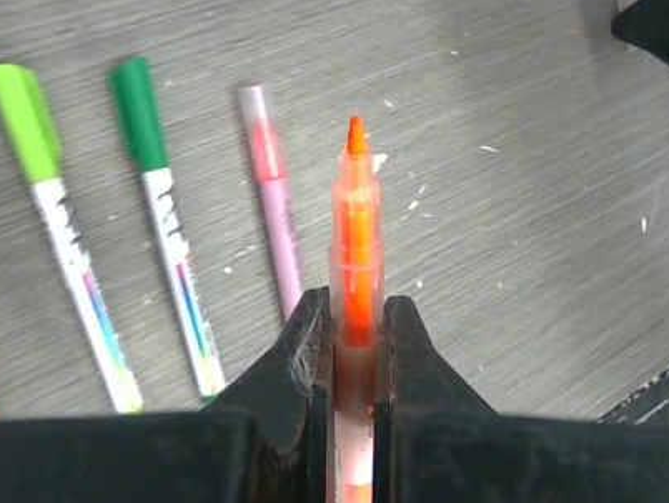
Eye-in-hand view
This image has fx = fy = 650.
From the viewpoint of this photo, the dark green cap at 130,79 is 9.4 in away.
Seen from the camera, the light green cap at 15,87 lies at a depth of 8.7 in.
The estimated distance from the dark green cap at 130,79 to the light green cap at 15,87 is 1.5 in.
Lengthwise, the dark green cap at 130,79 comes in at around 1.6 in.
